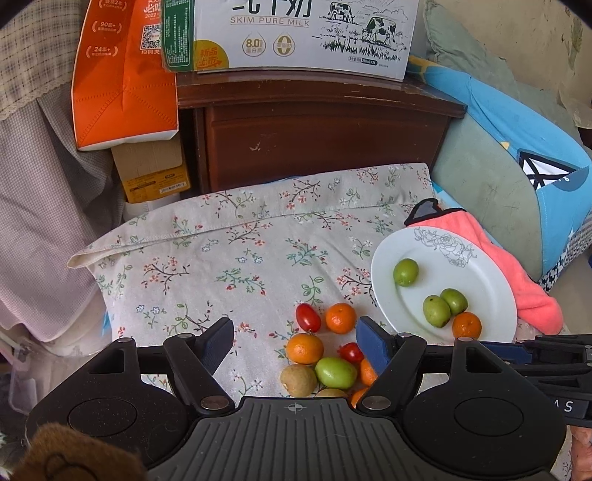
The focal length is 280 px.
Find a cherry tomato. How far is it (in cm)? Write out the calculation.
Position in the image: (308, 317)
Edges: (297, 306), (318, 331)
Span in the image = sqrt((318 - 297)**2 + (331 - 306)**2) = 33 px
Actual span ~ 3.0 cm
Depth = focal length * actual span / span in the image = 280 * 3.0 / 33 = 25.5 cm
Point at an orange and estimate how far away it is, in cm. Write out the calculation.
Position in the image: (340, 317)
Edges: (337, 303), (344, 334)
Span in the image = sqrt((344 - 337)**2 + (334 - 303)**2) = 32 px
Actual span ~ 2.9 cm
Depth = focal length * actual span / span in the image = 280 * 2.9 / 32 = 25.4 cm
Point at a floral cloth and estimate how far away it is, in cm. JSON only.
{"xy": [229, 266], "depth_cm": 29.9}
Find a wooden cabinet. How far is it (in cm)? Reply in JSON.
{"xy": [326, 141], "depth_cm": 37.2}
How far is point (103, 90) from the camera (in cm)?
26.9
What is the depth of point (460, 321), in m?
0.238
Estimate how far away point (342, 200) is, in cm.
39.8
